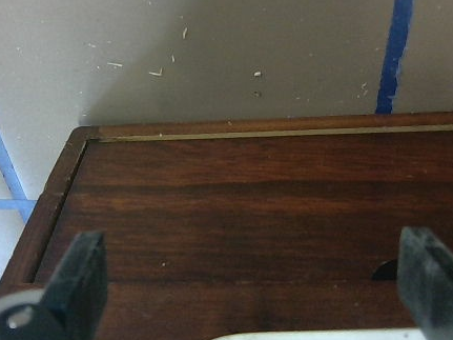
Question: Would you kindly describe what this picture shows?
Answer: A dark brown wooden panel with a raised edge sits on a grey surface marked with blue tape and scattered with small pale bits, with dark gripper fingers at the lower left and right and part of a white object at the bottom.

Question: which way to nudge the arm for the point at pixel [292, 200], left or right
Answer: Right

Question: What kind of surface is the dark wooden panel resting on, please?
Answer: A plain grey surface

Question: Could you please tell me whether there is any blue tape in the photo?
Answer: Yes, there is.

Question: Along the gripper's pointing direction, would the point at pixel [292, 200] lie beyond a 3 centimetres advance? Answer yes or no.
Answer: Yes

